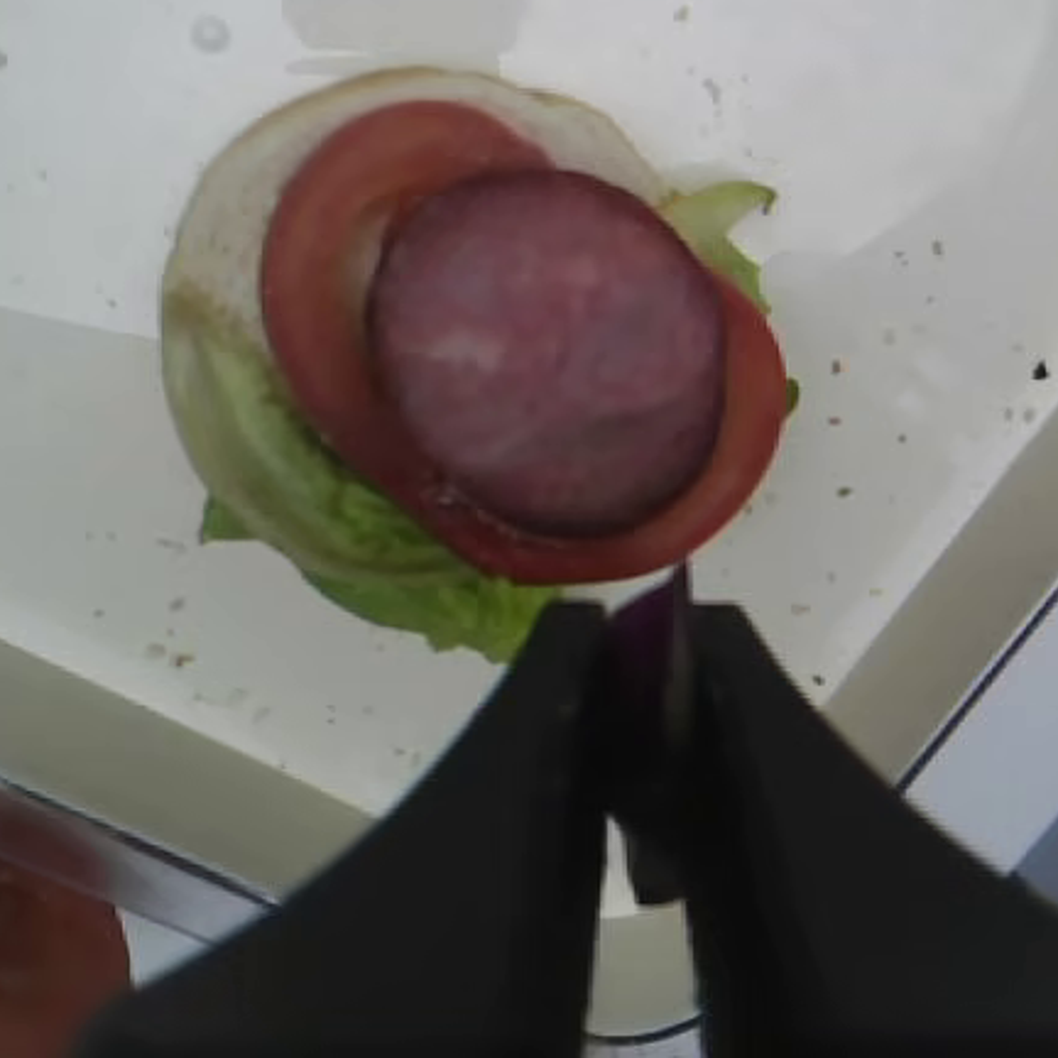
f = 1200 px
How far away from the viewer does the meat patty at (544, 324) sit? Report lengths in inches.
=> about 7in
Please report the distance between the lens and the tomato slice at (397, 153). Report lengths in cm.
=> about 19cm
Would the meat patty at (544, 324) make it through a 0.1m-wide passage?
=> yes
